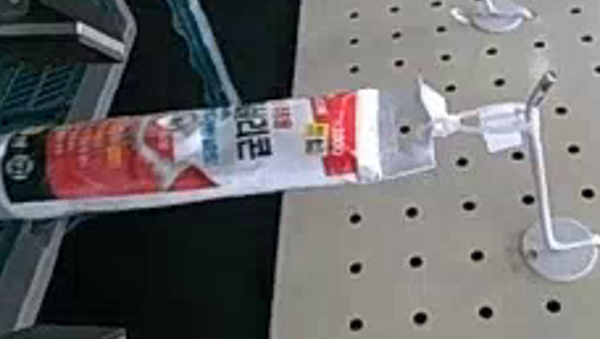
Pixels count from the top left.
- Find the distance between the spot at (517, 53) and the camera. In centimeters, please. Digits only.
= 33.8
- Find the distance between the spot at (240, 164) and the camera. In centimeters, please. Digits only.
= 20.2
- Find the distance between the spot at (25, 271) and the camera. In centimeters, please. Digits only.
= 29.6
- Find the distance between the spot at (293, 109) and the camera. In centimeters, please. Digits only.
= 21.1
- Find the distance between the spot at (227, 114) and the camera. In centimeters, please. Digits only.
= 21.6
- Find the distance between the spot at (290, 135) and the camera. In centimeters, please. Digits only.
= 20.2
